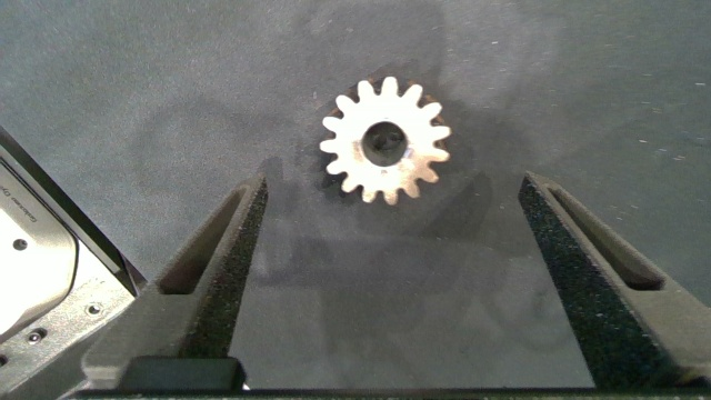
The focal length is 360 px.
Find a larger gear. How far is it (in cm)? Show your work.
Pixel: (383, 107)
Endpoints: (346, 172), (432, 102)
Span in pixels = √((432 - 346)² + (172 - 102)²) = 111 px
Real span ≈ 3.6 cm
Depth = focal length · real span / span in pixels = 360 · 3.6 / 111 = 11.7 cm
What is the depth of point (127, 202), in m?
0.159
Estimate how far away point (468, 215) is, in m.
0.150
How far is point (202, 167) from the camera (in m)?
0.151
